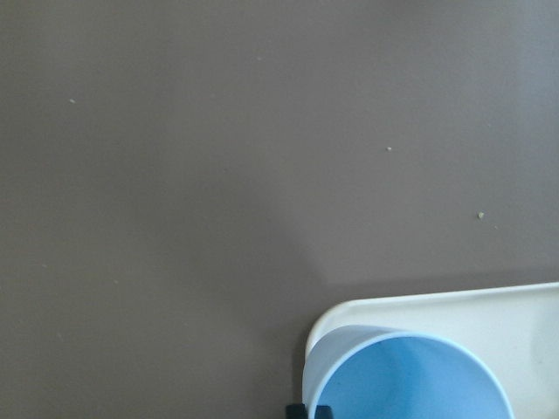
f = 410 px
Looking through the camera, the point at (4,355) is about 0.238 m away.
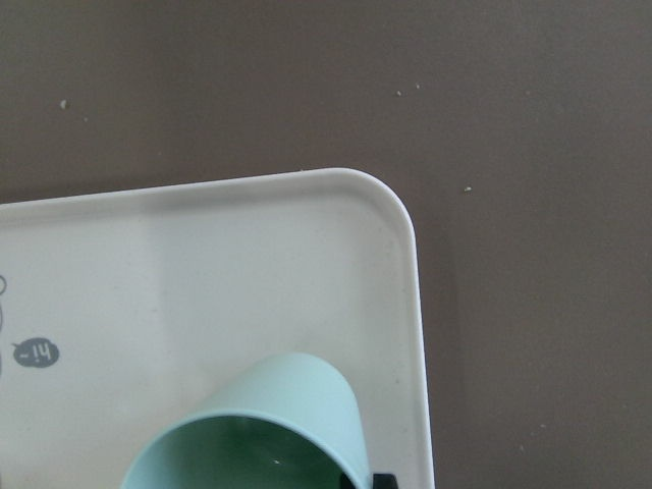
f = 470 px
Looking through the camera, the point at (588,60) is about 0.198 m away.
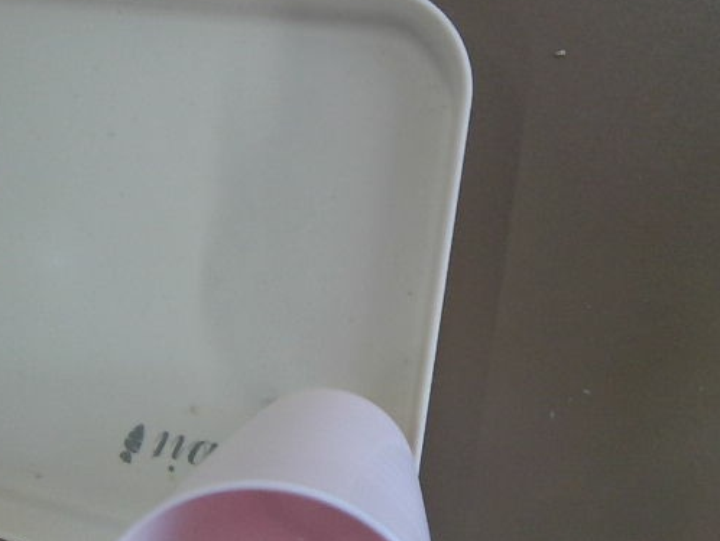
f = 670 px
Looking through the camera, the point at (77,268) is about 0.263 m away.
